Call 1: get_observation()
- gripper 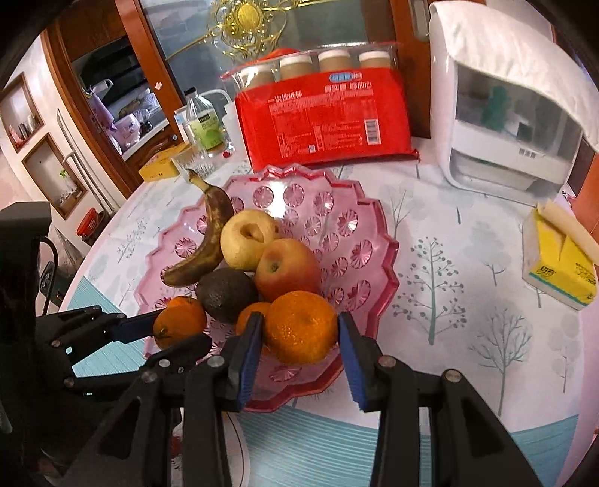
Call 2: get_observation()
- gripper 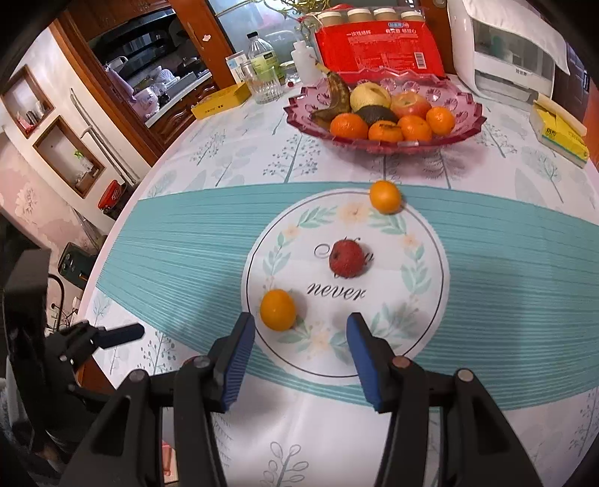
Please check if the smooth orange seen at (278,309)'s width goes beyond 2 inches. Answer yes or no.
No.
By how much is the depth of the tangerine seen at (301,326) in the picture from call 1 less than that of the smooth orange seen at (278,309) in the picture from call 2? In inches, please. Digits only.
3.0
